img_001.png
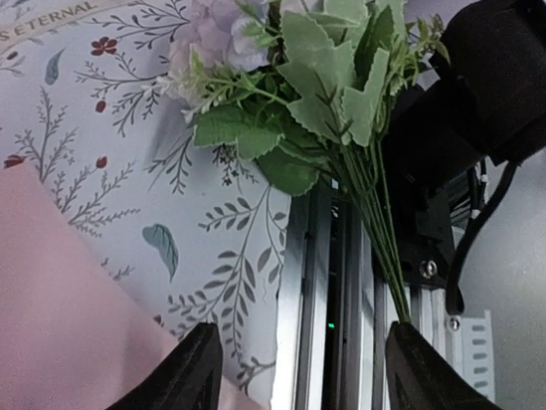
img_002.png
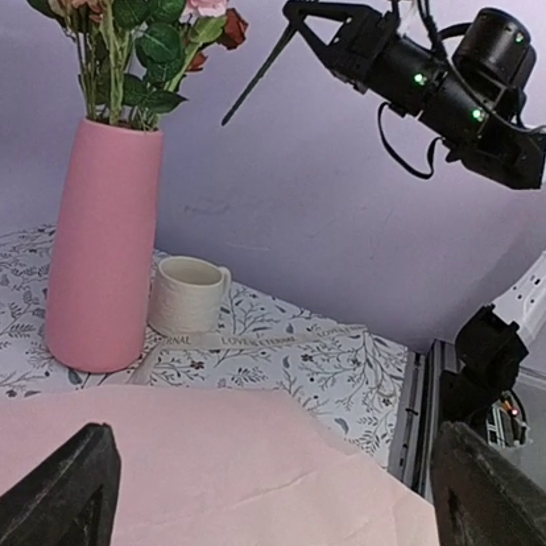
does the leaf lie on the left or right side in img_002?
left
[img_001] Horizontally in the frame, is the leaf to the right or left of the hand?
left
